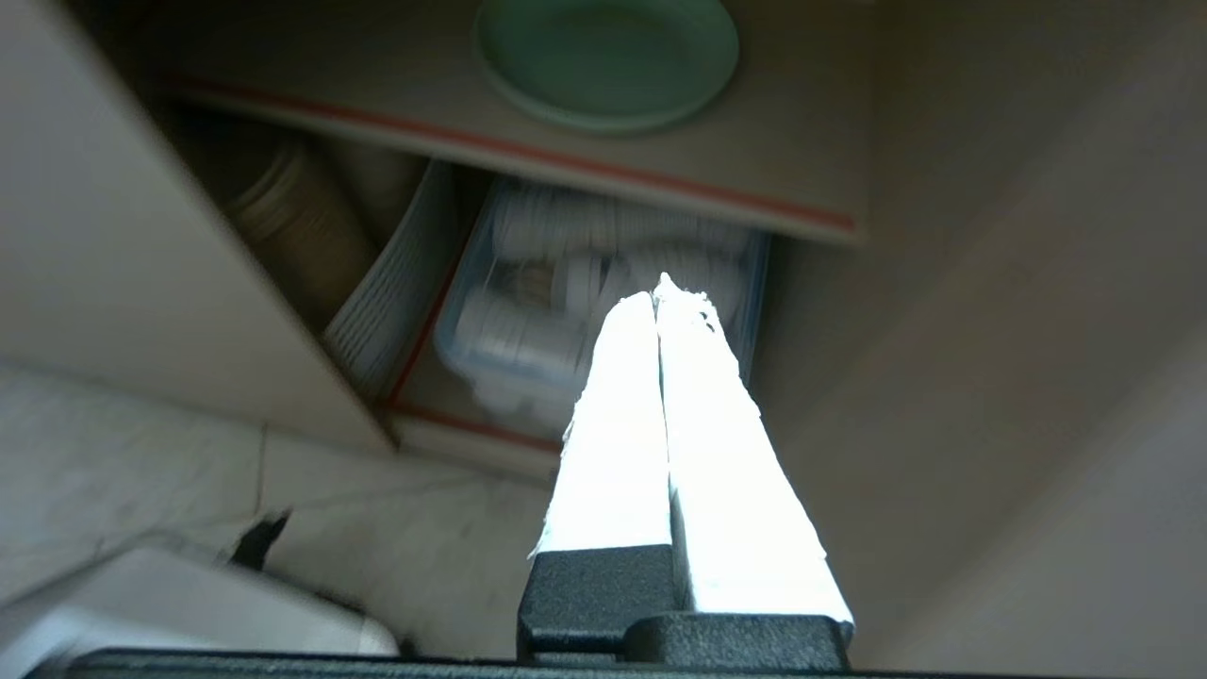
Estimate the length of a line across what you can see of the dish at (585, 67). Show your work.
Physical size ≈ 18.5 cm
Edges: (487, 67), (735, 67)
Apparent size = 735 - 487 = 248 px
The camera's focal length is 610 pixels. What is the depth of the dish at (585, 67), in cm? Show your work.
Depth = focal length · physical size / apparent size = 610 · 18.5 / 248 = 45.5 cm
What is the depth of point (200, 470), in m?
0.796
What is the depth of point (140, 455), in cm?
80.1
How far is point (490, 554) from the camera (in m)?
0.766
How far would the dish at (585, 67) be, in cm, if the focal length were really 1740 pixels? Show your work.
Depth = focal length · physical size / apparent size = 1740 · 18.5 / 248 = 129.8 cm
